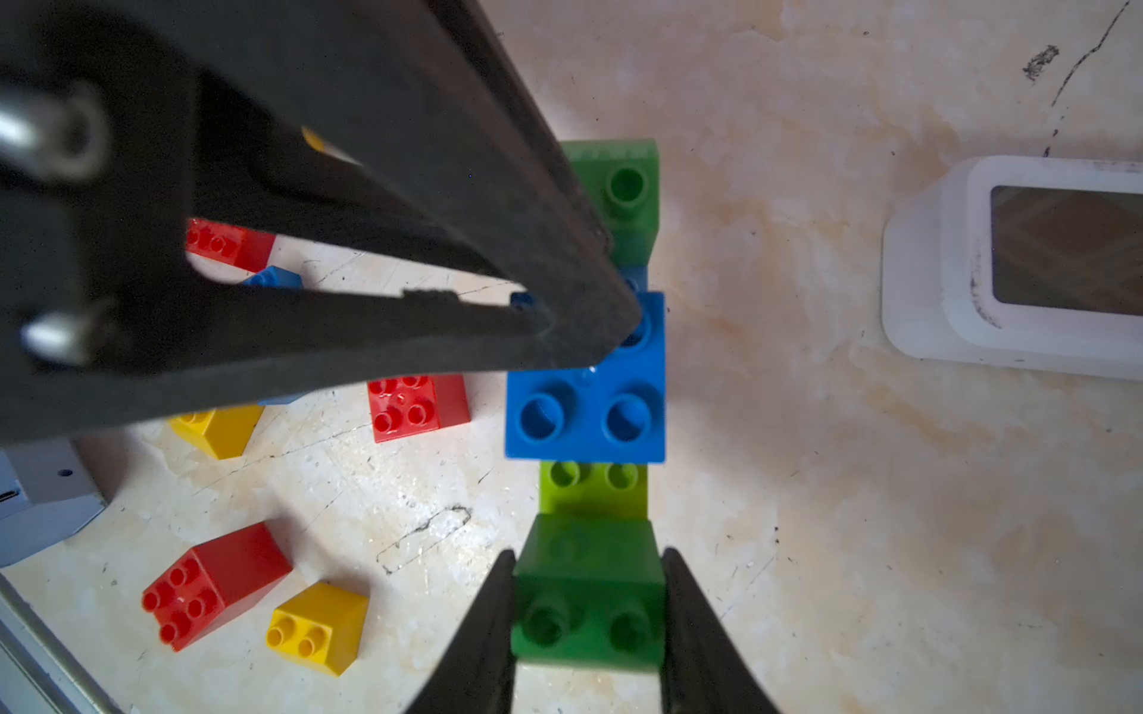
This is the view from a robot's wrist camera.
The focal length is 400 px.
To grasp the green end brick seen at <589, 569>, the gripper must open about 0.03 meters.
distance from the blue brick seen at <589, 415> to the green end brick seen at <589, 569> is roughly 0.03 meters
